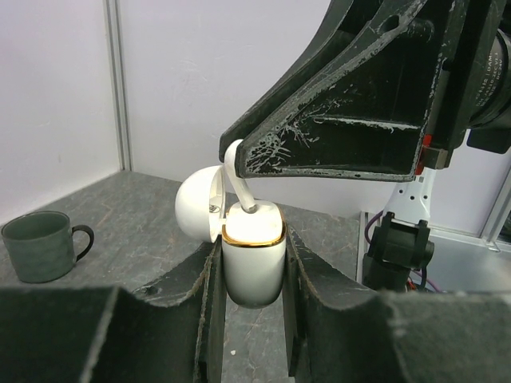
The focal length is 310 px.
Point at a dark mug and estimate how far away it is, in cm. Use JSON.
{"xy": [34, 259], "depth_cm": 47.4}
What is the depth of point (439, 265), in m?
0.638
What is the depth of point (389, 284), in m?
0.501
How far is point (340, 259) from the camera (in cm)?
62.6
